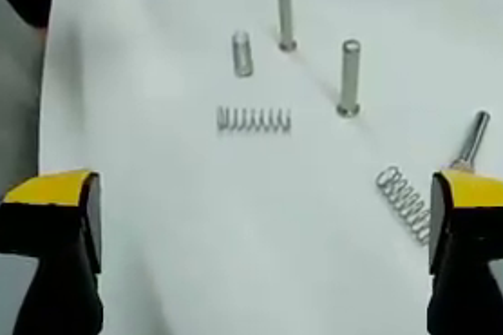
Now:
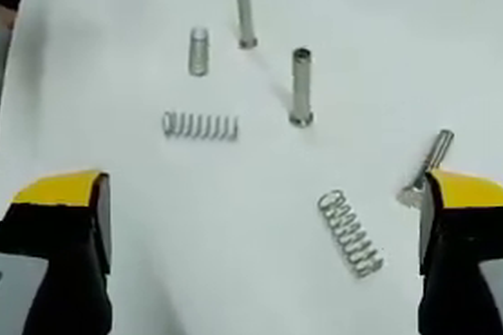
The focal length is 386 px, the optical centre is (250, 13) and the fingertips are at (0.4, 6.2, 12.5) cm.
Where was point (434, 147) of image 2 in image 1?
[475, 127]
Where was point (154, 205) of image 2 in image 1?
[204, 193]
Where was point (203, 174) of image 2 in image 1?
[255, 163]
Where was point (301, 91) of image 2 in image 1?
[349, 83]
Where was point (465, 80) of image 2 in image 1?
[493, 71]
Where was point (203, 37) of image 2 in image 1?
[245, 41]
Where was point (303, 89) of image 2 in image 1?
[351, 81]
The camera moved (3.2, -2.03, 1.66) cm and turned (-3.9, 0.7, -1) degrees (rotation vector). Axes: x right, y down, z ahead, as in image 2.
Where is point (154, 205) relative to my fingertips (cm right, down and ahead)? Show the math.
Match in image 1: (204, 193)
Lens distortion: too large to triangulate
Depth by eye ~ 20.4 cm
Right of the camera ~ -5.7 cm
Down from the camera ~ 11.4 cm
Offset = (right, down, depth) - fingertips = (-5.7, 11.4, 20.4) - (0.4, 6.2, 12.5) = (-6.1, 5.2, 7.9) cm
If I closed now, would that point be between the fingertips? no
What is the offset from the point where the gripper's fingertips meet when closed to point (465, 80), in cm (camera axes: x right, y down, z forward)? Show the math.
Match in image 1: (493, 71)
Lens distortion: large, but it has little effect on this depth
Without the rotation = (493, 71) rotated by (3.9, -0.7, 1) degrees = (484, 48)
Shift in y = 48 - 80 = -32 px
Pixels from centre = 48 - 13 = 35 px
Depth = (focal length * move down - pixels from centre * move ahead) / shift = (386 * (-2.03) - 35 * 1.66) / (-32) = (-783.58 - 58.1) / (-32) = -841.68 / (-32) = 26.3 cm
Right of the camera ~ 16.7 cm
Down from the camera ~ 5.2 cm
Offset = (right, down, depth) - fingertips = (16.7, 5.2, 26.3) - (0.4, 6.2, 12.5) = (16.3, -1.0, 13.8) cm
If I closed now, would that point be between the fingertips? no
